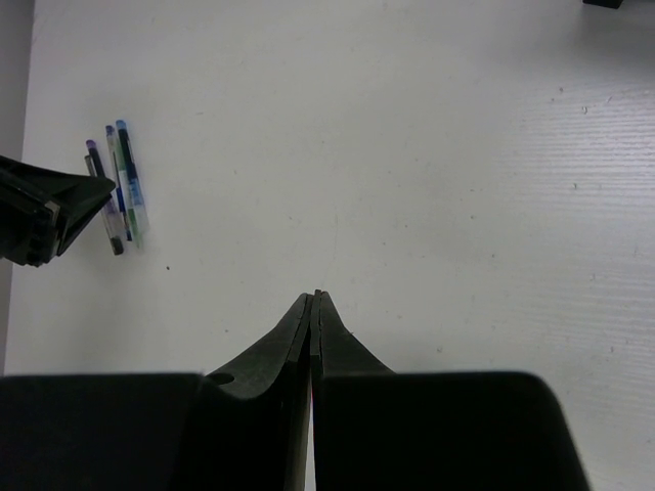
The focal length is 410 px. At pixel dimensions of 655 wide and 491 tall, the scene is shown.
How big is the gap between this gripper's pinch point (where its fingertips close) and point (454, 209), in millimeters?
154

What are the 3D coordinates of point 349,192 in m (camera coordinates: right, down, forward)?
(0.015, -0.042, 0.309)

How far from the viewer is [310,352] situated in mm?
92

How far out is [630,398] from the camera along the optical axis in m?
0.214

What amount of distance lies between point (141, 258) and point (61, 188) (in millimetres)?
111

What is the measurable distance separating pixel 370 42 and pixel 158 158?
25.7 centimetres

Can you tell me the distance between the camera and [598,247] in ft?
0.737

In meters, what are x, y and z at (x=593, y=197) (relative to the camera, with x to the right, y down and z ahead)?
(0.149, -0.029, 0.227)

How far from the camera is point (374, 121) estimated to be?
0.301 metres

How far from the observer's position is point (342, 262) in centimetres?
31.0

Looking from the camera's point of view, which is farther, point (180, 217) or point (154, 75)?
point (154, 75)

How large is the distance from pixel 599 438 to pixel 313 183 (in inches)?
9.80

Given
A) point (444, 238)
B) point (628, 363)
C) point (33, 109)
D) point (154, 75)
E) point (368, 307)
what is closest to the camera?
point (628, 363)

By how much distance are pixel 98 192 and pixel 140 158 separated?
0.083 m

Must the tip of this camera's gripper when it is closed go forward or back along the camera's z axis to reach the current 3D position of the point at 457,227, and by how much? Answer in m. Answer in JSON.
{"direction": "forward", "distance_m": 0.116}

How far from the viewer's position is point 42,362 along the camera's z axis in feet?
1.795

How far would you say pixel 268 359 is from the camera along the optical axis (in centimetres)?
8.5

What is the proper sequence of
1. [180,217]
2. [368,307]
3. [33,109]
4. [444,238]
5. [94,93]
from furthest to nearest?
[33,109] > [94,93] > [180,217] > [368,307] > [444,238]

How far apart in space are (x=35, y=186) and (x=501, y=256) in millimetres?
359

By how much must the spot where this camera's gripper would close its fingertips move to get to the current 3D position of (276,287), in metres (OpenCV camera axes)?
(-0.039, 0.014, 0.192)

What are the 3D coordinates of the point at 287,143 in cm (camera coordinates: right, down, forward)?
(-3.6, -8.9, 34.2)

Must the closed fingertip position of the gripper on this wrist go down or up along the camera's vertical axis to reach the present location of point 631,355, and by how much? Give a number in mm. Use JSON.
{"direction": "down", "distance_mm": 38}

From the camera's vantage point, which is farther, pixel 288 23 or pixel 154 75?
pixel 154 75

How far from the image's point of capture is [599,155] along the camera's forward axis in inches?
8.90

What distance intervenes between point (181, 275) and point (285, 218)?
138 mm

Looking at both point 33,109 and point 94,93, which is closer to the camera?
point 94,93

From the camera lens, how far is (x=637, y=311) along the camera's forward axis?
21.4 cm
